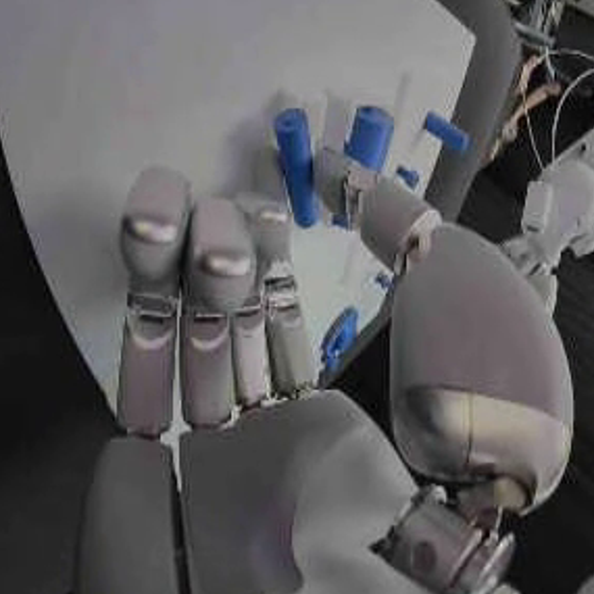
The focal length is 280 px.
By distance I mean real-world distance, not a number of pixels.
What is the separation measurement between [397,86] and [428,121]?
0.216ft

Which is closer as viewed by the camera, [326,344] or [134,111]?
[134,111]

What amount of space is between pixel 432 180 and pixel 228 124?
12.71 inches

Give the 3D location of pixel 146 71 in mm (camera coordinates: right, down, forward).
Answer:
(-52, -57, 73)

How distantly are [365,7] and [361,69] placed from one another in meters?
0.03

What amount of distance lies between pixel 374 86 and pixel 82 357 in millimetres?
210

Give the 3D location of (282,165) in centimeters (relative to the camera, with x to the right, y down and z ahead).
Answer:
(-0.7, -5.0, 12.7)

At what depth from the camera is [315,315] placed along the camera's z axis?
28.3 centimetres

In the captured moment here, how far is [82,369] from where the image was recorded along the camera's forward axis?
0.412 feet

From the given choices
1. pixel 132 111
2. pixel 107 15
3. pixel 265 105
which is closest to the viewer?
pixel 107 15

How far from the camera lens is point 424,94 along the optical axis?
0.20 m

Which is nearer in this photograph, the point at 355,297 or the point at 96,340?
the point at 96,340

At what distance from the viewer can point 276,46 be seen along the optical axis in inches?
3.84

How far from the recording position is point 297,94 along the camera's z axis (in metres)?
0.12

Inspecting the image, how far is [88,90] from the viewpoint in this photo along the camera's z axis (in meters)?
0.06

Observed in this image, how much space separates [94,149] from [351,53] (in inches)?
5.05

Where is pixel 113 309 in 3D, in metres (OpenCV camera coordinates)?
(-0.085, 0.008, 0.117)

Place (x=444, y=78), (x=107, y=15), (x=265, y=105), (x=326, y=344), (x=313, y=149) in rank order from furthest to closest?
(x=326, y=344), (x=444, y=78), (x=313, y=149), (x=265, y=105), (x=107, y=15)

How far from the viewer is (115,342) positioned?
0.13 meters

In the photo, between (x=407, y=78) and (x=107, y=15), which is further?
(x=407, y=78)

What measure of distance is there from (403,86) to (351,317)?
0.23m

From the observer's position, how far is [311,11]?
9.6 cm

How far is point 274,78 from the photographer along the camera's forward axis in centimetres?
10.6
